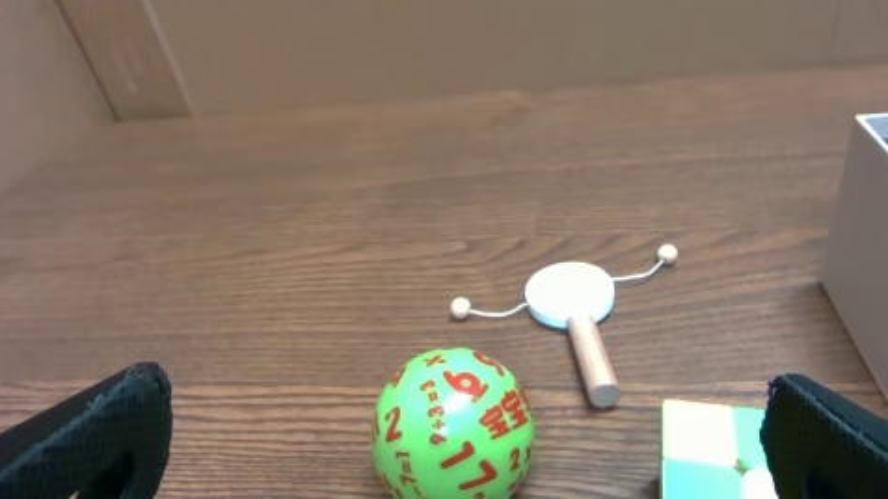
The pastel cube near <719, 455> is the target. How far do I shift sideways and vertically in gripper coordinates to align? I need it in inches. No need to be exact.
The gripper should go 3 in right and 4 in down.

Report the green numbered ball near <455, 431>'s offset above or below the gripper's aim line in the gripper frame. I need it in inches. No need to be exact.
Shift 4 in down.

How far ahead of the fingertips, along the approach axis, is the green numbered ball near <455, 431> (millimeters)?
84 mm.

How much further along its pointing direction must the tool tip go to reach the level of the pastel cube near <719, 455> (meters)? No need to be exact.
About 0.07 m.

